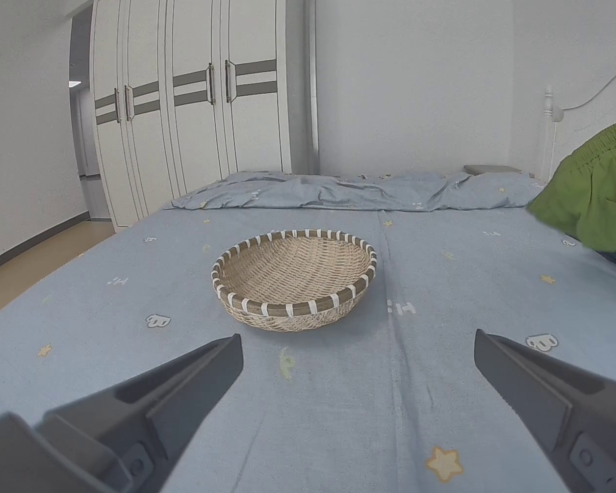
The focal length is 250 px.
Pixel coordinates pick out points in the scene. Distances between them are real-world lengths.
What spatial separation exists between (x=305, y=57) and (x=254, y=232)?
1485 millimetres

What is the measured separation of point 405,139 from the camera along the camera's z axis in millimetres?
1651

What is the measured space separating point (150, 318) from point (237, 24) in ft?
4.883

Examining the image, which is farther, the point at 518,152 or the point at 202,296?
the point at 518,152

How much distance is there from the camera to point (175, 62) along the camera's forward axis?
1.241 m

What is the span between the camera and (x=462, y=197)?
2.619 feet

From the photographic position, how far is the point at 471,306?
1.214 ft

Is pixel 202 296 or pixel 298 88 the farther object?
pixel 298 88

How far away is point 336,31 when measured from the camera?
4.624 ft

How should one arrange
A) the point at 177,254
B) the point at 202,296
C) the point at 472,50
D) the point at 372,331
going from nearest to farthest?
the point at 372,331
the point at 202,296
the point at 177,254
the point at 472,50

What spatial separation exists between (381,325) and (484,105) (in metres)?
1.946

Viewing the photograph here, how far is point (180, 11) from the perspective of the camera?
109.1 cm

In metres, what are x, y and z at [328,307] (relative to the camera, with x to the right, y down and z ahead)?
(0.024, 0.075, 0.313)

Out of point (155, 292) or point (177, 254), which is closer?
point (155, 292)

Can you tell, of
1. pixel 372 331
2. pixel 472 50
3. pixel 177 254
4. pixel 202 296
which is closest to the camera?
pixel 372 331

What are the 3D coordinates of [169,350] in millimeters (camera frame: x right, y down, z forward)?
(-209, 156, 361)

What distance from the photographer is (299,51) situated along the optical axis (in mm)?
1394

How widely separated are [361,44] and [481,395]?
6.518 feet

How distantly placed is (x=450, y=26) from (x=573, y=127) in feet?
3.747

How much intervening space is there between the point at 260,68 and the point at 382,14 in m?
1.008

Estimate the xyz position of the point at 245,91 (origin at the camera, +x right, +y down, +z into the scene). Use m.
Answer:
(-0.376, -0.836, 1.260)

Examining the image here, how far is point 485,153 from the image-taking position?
5.106ft

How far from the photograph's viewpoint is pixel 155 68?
1278mm
